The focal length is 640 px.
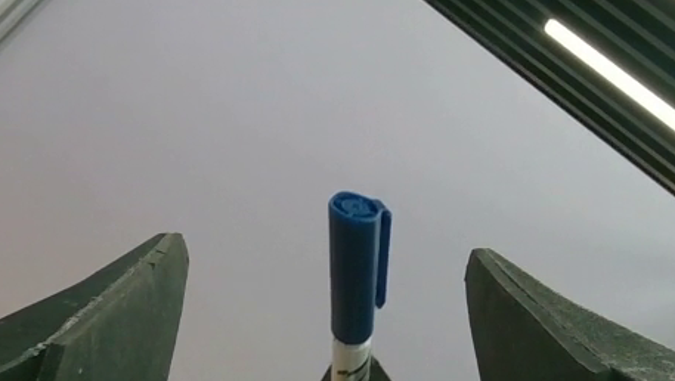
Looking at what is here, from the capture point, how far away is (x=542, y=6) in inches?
99.64

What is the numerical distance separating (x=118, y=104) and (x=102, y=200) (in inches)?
5.34

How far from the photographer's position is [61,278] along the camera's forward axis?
84.7 centimetres

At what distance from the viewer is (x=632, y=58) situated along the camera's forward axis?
2402 millimetres

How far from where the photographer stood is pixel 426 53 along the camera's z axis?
0.873 m

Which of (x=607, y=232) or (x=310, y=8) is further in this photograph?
(x=310, y=8)

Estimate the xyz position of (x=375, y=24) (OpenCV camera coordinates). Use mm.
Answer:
(53, -231, 882)

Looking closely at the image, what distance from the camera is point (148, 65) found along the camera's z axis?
88.7 cm

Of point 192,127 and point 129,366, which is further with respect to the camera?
point 192,127

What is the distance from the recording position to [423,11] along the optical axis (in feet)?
2.897

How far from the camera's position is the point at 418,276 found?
83.0 cm

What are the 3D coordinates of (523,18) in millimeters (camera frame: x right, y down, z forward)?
(778, -722, 2665)

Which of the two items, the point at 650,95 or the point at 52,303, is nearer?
the point at 52,303

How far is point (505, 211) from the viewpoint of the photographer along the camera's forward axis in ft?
2.747

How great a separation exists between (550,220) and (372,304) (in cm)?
73.0

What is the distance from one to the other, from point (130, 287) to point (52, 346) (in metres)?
0.028

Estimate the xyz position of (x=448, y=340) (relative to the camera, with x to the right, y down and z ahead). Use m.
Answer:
(0.140, 0.190, 0.818)

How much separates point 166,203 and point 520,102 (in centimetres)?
49.6

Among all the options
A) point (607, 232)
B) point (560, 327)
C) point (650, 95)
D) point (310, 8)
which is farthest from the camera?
point (650, 95)

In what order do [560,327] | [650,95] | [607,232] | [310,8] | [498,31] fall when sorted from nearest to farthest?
[560,327], [607,232], [310,8], [650,95], [498,31]

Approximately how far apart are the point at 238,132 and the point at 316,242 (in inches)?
7.28

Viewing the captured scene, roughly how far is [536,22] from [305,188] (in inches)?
82.16

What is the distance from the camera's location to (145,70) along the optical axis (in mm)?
886
